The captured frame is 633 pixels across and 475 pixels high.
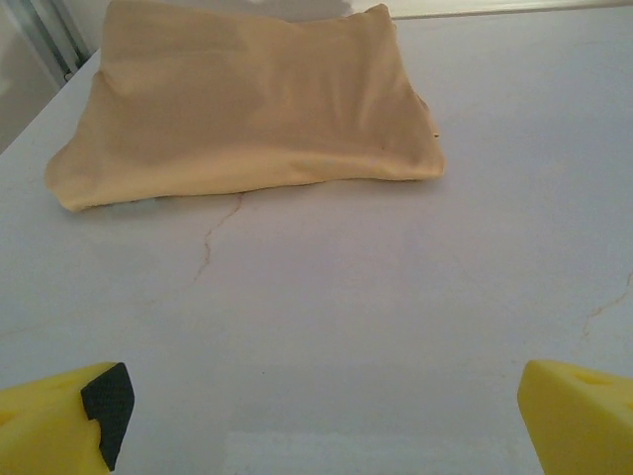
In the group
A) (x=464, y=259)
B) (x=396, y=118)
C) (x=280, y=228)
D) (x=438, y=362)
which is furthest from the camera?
(x=396, y=118)

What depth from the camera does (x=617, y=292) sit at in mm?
176

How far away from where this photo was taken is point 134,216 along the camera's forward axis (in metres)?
0.23

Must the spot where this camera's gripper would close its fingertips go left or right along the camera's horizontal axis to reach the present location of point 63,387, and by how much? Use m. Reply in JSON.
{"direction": "left", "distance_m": 0.053}

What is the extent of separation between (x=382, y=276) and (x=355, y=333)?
0.110 ft

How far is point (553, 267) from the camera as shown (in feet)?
0.61

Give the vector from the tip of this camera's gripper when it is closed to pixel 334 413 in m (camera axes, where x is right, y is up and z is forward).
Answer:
(0.005, -0.035, 0.059)

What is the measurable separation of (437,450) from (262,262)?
0.12 m

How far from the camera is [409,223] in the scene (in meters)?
0.21

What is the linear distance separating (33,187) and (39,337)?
126 mm

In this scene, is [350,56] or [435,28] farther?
[435,28]

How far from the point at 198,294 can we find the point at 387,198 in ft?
0.38

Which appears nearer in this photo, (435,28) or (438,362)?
(438,362)

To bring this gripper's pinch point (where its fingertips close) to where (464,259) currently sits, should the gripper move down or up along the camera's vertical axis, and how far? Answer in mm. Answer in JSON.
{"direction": "up", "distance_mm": 23}

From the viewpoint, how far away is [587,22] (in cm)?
35.1

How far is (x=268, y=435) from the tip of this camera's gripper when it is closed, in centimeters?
7.3

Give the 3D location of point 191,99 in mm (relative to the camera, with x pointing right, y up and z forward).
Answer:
(-81, 88, 249)

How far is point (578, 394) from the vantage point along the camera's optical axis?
0.240 feet

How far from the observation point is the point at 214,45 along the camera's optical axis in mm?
280

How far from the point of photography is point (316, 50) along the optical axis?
0.29 metres

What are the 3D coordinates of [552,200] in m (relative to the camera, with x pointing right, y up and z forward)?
(0.131, 0.020, 0.215)

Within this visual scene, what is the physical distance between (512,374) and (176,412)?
0.14 metres

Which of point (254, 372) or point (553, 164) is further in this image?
point (553, 164)

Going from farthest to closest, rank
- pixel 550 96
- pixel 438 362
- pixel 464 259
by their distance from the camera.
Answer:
pixel 550 96 → pixel 464 259 → pixel 438 362

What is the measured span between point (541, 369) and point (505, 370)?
8.2 centimetres

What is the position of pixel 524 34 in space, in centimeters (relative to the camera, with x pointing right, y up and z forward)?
(18.7, 18.2, 34.6)

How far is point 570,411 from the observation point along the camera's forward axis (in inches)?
2.98
